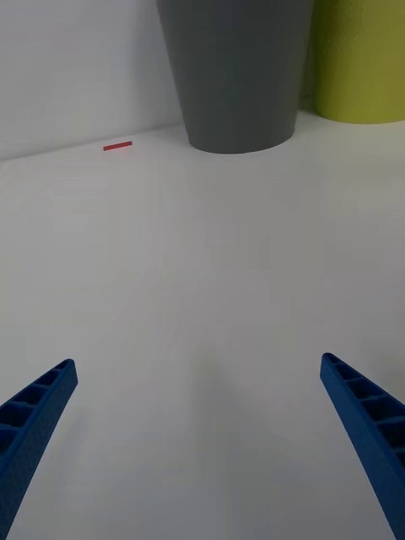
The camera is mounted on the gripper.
What depth does the camera see the spot at pixel x=35, y=420 at (m)? No need to be exact.

0.10 m

Need depth of the spot at pixel x=267, y=364 from the camera. Report lengths in m. No need to be exact.

0.21 m

From where the camera is, is the spot at pixel x=78, y=317 the more distant one compared to the spot at pixel x=315, y=417? Reply YES or NO.

YES

How much distance separates the camera from the spot at pixel x=91, y=348 (m)? No need to be exact.

0.23 m

How far off is the spot at pixel x=267, y=364 from the spot at pixel x=35, y=420 (m)? No need to be exact.

0.14 m

Check if the spot at pixel x=139, y=105 is closer to camera than the spot at pixel x=205, y=432. Reply YES or NO.

NO

What's the 3D distance the spot at pixel x=78, y=317 to the spot at pixel x=91, y=348 (m)? No need to be exact.

0.03 m

